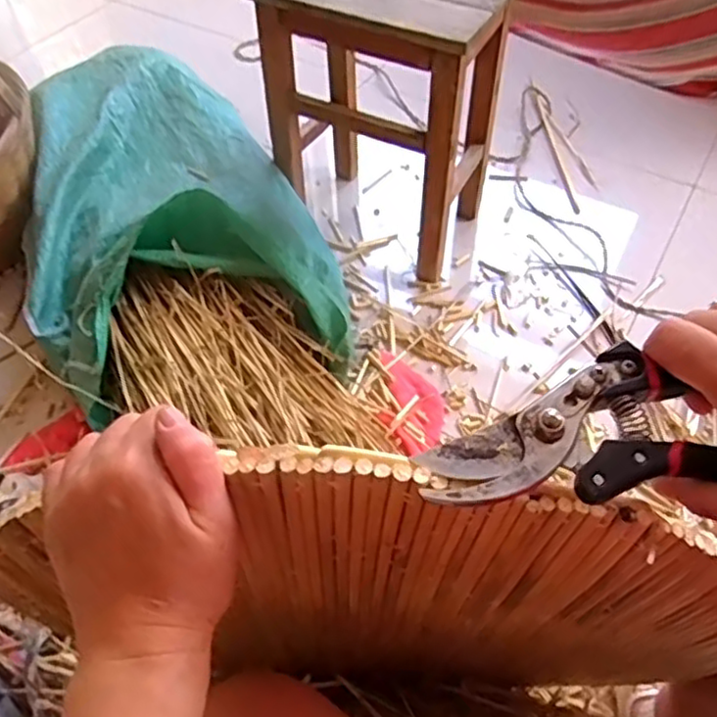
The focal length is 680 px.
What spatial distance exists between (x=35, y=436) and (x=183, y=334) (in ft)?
0.89

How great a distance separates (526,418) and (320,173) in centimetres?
117.2

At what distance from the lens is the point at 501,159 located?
1483 mm

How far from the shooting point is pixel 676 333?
285 millimetres

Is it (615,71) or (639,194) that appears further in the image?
(615,71)

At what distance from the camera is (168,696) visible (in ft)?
0.88

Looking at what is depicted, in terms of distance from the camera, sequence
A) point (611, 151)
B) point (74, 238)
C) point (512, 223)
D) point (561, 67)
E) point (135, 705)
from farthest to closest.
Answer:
1. point (561, 67)
2. point (611, 151)
3. point (512, 223)
4. point (74, 238)
5. point (135, 705)

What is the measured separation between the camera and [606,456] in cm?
28.2

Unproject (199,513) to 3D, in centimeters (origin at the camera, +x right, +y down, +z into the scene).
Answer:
(-6.7, 6.6, 28.9)

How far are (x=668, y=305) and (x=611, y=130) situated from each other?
1.659 ft

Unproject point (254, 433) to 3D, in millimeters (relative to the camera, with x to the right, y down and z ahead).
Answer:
(-135, 98, 891)

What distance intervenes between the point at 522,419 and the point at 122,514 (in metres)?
0.18

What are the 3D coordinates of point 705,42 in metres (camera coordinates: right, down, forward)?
(0.872, -0.793, 1.664)

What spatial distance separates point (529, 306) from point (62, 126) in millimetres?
881

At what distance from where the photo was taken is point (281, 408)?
0.93m

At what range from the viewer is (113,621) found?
284 millimetres

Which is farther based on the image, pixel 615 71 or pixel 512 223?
pixel 615 71

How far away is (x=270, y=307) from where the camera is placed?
102.7 cm

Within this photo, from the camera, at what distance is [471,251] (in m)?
1.28

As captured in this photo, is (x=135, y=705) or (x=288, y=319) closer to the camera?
(x=135, y=705)

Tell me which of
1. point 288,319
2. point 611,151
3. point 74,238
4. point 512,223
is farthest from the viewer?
point 611,151

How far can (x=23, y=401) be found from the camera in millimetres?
1085

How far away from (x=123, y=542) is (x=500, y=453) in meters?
0.17
